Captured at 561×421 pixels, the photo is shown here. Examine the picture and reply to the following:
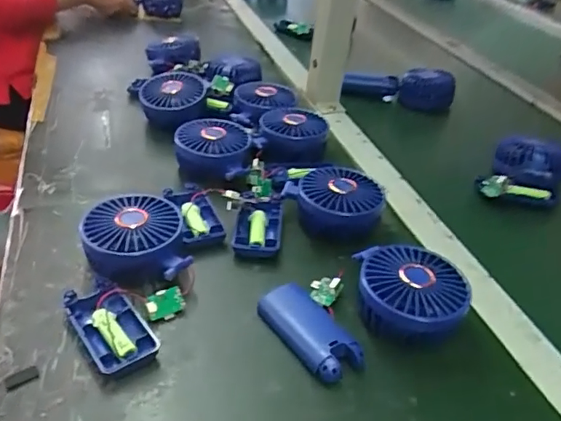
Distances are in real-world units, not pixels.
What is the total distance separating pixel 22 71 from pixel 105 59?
0.559 ft

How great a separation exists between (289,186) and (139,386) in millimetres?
264

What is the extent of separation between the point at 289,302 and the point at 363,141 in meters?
0.326

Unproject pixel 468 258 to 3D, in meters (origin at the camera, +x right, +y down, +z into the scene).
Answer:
(0.191, 0.048, 0.527)

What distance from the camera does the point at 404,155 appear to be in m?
0.844

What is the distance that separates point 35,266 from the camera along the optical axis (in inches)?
17.95

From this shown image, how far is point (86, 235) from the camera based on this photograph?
43.9 cm

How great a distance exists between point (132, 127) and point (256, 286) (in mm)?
336

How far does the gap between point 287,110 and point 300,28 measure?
1.458 feet

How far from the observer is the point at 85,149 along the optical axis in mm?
608

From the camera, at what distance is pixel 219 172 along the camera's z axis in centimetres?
56.6

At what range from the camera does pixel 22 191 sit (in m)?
0.535

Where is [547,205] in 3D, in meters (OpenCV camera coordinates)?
(0.320, -0.006, 0.625)

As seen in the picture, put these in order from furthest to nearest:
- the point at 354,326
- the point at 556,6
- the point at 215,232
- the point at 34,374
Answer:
the point at 556,6 > the point at 215,232 > the point at 354,326 > the point at 34,374

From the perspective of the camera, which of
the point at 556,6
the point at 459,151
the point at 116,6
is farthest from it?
the point at 556,6

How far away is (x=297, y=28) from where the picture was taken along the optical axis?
104.1 cm

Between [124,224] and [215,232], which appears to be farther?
[215,232]

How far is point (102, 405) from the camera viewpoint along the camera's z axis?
0.355 metres

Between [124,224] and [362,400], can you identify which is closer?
[362,400]

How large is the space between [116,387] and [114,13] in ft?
2.534

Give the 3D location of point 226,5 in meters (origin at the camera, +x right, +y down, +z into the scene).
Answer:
(-0.114, -0.432, 1.078)

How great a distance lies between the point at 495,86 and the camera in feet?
2.610

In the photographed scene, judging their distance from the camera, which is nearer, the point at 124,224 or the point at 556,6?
the point at 124,224
